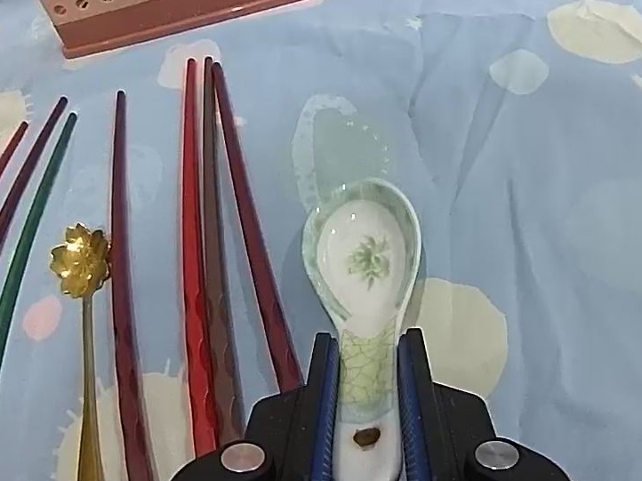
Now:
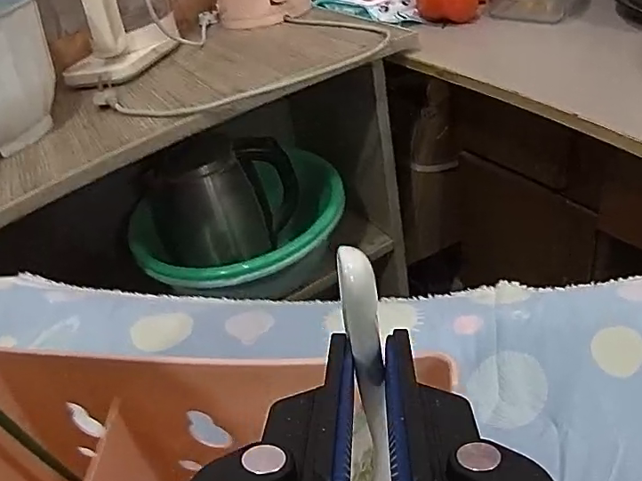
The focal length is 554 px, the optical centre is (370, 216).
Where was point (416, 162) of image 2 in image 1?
out of view
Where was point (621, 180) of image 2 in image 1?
out of view
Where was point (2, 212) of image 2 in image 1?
out of view
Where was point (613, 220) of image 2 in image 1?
out of view
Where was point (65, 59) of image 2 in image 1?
out of view
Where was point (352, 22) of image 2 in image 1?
out of view
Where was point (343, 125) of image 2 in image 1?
out of view
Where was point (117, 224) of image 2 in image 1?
out of view
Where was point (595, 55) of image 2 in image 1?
out of view
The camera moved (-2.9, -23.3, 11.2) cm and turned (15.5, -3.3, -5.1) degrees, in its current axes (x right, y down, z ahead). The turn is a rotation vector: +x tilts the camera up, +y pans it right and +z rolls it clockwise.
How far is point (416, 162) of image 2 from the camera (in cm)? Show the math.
Same point in image 1: out of view, so can't triangulate
Depth ≈ 91.4 cm
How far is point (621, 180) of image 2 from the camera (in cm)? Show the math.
Same point in image 1: out of view, so can't triangulate
Depth ≈ 60.3 cm
